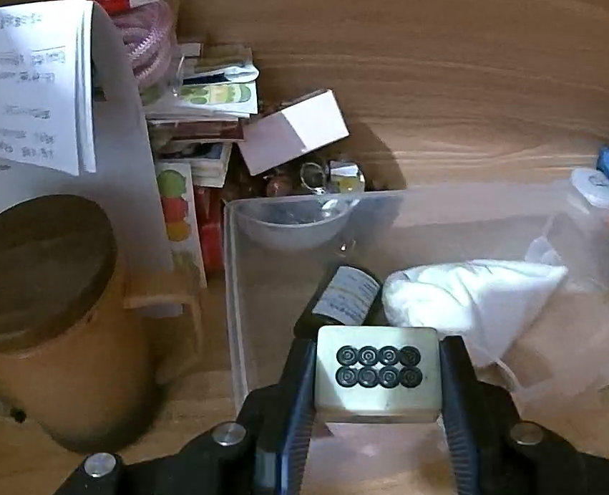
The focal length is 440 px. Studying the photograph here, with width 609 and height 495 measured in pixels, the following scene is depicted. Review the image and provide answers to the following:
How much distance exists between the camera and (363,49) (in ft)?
1.053

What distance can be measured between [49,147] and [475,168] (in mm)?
371

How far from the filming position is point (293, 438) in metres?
0.083

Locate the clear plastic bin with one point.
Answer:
[265,221]

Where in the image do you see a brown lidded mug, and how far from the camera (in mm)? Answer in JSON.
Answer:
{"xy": [46, 320], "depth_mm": 145}

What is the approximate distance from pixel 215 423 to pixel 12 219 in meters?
0.156

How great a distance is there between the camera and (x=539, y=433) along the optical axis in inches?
2.72

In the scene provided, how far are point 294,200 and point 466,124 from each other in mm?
201

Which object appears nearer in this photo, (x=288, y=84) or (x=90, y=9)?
(x=90, y=9)

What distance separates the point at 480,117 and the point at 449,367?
33.4cm

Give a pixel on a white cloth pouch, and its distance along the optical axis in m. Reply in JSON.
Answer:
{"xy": [469, 295], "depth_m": 0.216}

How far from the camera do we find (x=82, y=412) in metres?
0.183

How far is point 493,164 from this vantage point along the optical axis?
15.96 inches

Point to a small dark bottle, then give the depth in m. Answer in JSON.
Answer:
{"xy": [345, 295], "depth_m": 0.256}

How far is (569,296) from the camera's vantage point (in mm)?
223

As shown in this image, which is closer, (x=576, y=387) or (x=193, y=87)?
(x=576, y=387)

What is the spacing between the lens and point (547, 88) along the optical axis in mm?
353

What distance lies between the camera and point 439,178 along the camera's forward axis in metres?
0.408

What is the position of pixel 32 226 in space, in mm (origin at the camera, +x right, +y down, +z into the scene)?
(-132, -9, 183)

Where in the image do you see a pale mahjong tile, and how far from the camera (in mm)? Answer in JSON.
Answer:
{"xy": [378, 372], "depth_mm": 111}

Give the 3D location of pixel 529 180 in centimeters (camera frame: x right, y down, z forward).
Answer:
(23.7, -7.2, 42.1)

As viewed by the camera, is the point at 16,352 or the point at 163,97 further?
the point at 163,97
